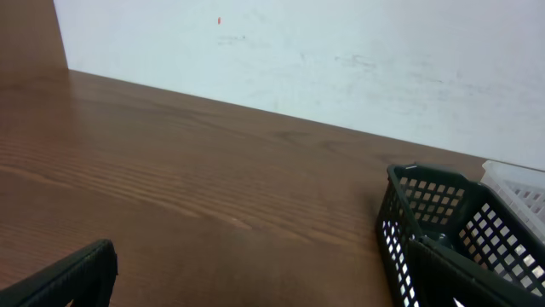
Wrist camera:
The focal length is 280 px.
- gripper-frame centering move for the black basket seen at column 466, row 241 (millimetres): right: 234, down: 171
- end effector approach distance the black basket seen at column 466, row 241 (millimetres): 183
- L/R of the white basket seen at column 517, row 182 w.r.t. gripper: right
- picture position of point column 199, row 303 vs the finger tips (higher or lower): lower
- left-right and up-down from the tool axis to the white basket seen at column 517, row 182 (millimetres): right: 336, down: 131
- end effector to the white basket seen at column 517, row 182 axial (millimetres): 254
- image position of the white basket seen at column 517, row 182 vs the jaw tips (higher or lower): higher
